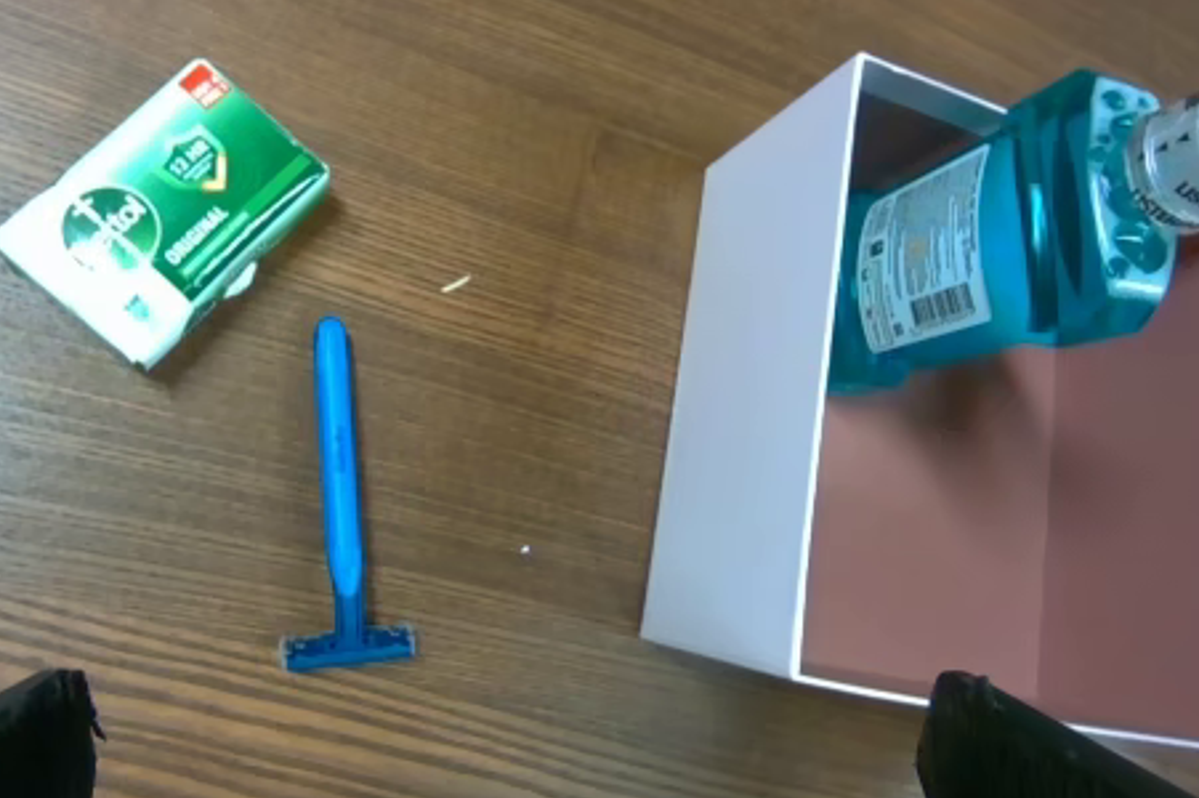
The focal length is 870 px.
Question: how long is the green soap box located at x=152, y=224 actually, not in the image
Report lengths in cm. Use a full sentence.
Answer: The true length of the green soap box located at x=152, y=224, not its pixel size, is 8.4 centimetres.

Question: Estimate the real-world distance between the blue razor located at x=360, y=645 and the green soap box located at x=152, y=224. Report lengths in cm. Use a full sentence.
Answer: The distance from the blue razor located at x=360, y=645 to the green soap box located at x=152, y=224 is 14.5 centimetres.

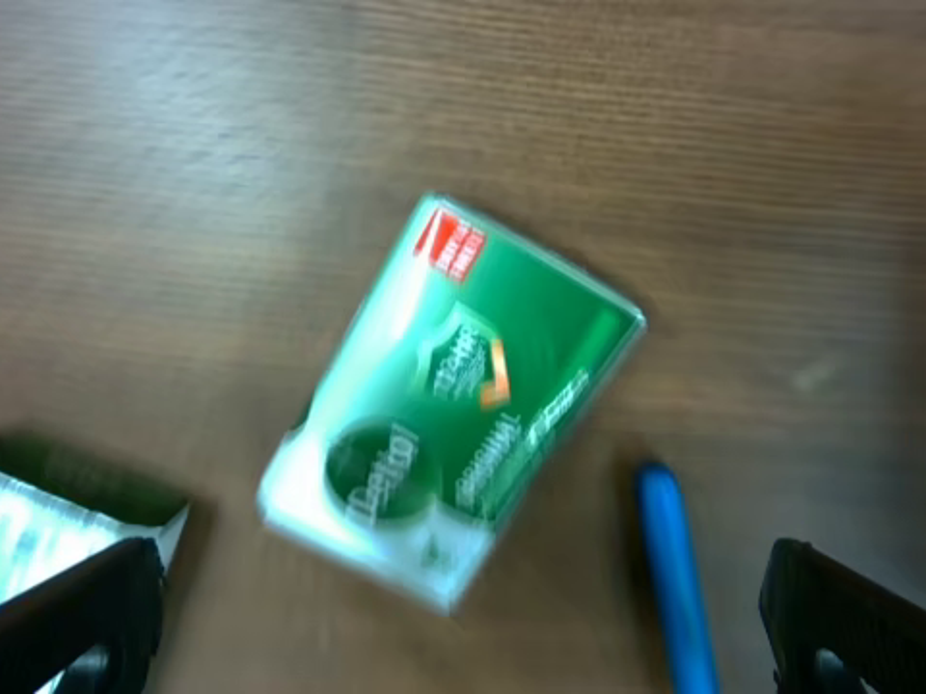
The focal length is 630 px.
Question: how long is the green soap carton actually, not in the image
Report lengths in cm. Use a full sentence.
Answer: The true length of the green soap carton, not its pixel size, is 8.8 centimetres.

